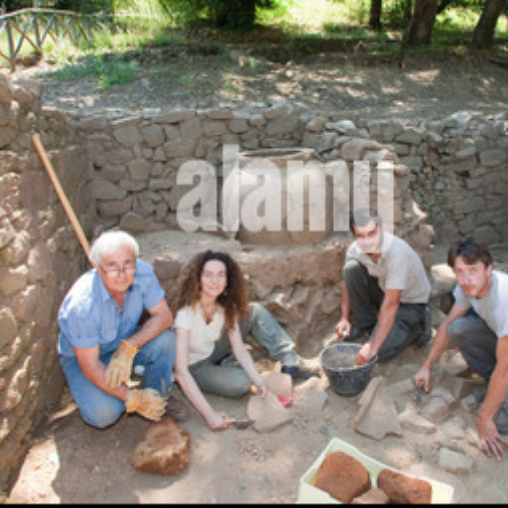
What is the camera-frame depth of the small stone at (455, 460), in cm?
262.5
